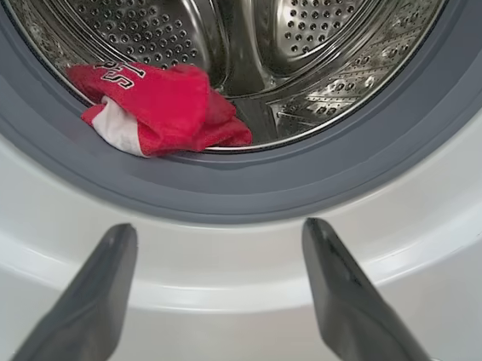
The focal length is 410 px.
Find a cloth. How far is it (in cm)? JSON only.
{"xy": [158, 115], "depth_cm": 29.1}
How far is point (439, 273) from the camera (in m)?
0.308
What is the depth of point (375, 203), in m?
0.287
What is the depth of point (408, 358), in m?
0.063
